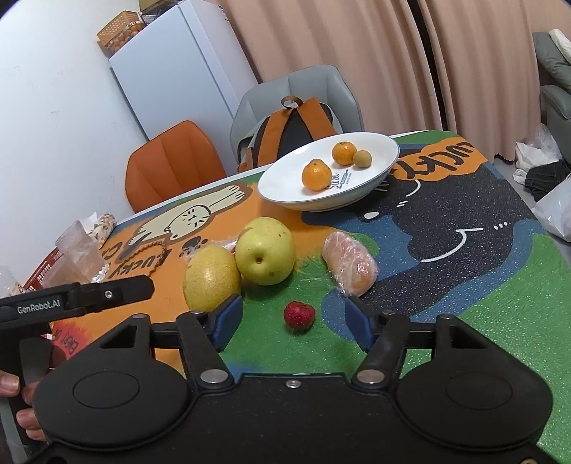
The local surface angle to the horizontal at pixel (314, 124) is 41 degrees.
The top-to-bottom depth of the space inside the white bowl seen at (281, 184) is 3.5 cm.
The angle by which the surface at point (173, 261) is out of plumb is 90 degrees.
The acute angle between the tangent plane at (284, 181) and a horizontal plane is 37 degrees.
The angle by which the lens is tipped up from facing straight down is 57 degrees.
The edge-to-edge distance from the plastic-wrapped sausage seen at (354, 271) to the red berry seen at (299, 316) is 2.9 cm.
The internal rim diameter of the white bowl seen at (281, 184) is 19.3 cm.
